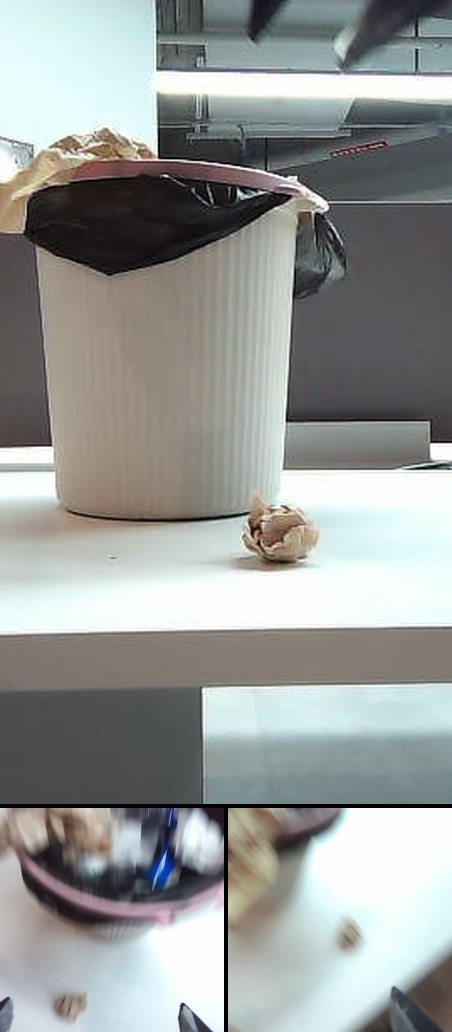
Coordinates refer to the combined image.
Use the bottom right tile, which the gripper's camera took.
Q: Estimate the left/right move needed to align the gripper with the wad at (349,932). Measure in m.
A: 0.070m to the right.
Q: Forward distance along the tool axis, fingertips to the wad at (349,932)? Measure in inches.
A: Approximately 12.4in.
